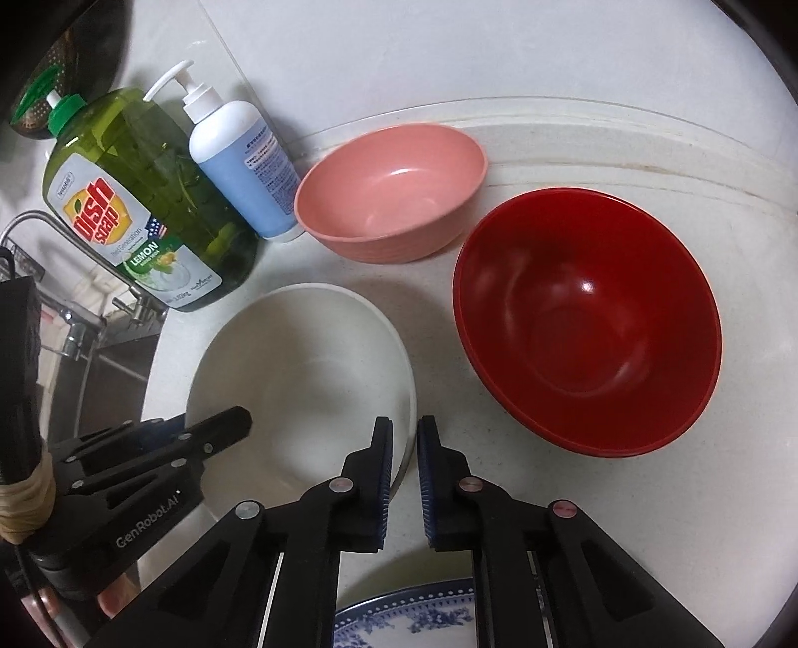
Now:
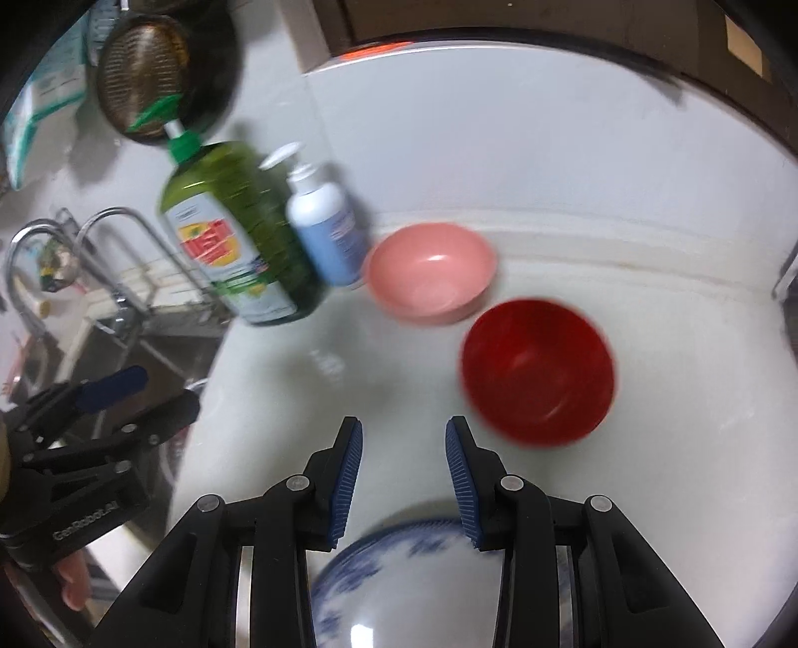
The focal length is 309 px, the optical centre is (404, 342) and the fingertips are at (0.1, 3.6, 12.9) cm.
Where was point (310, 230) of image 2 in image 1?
[216, 162]
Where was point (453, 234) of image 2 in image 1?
[417, 137]
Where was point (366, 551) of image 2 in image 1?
[347, 627]
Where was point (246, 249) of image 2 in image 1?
[134, 210]
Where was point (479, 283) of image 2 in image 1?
[464, 189]
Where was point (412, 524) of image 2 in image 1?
[406, 595]
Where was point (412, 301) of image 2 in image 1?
[372, 230]
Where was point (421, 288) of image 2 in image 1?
[383, 212]
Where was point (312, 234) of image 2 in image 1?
[221, 167]
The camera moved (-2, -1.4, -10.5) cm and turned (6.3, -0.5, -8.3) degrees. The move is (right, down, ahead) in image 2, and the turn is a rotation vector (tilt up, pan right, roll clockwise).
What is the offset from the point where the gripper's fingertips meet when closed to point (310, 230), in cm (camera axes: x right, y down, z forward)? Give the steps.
In image 1: (216, 162)
Lens distortion: too large to triangulate
Estimated depth ≈ 27.7 cm
Right of the camera ≈ -9.1 cm
Down from the camera ≈ -10.9 cm
Offset = (right, down, depth) - fingertips = (-9.1, -10.9, 27.7) - (0.1, 3.6, 12.9) = (-9.2, -14.5, 14.8) cm
If I closed now, would that point be between the fingertips? no
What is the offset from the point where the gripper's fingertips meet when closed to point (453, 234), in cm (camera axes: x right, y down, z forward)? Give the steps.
In image 1: (417, 137)
Lens distortion: too large to triangulate
Estimated depth ≈ 31.8 cm
Right of the camera ≈ 5.3 cm
Down from the camera ≈ -11.7 cm
Offset = (right, down, depth) - fingertips = (5.3, -11.7, 31.8) - (0.1, 3.6, 12.9) = (5.2, -15.3, 18.9) cm
If I closed now, would that point be between the fingertips? no
